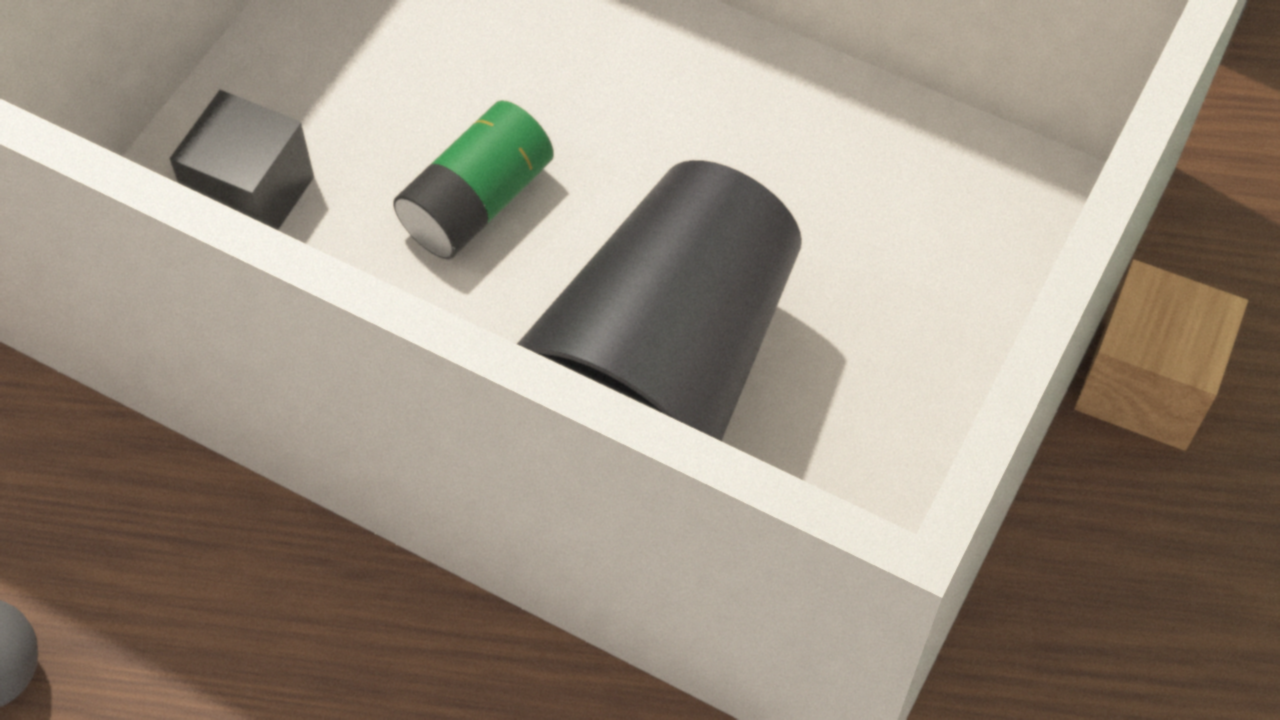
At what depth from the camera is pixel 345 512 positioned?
0.709 m

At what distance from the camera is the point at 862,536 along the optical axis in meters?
0.525

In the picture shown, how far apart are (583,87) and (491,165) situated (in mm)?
78

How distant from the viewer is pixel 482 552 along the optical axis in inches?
26.36

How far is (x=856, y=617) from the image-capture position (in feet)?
1.821

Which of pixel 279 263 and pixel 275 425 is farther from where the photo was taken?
pixel 275 425

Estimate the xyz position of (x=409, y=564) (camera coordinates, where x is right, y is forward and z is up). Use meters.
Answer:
(-0.085, 0.705, -0.075)

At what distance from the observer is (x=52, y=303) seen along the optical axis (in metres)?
0.685

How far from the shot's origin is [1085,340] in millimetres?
694

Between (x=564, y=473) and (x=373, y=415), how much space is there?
0.251ft

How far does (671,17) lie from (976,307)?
19.0cm

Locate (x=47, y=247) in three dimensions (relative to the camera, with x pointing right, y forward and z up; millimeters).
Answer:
(-199, 642, 38)

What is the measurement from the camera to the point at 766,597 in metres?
0.576

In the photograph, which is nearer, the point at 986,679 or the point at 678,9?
the point at 986,679

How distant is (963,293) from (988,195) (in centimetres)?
4.9

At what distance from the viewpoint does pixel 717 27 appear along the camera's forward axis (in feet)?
2.716

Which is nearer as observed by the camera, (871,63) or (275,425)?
(275,425)
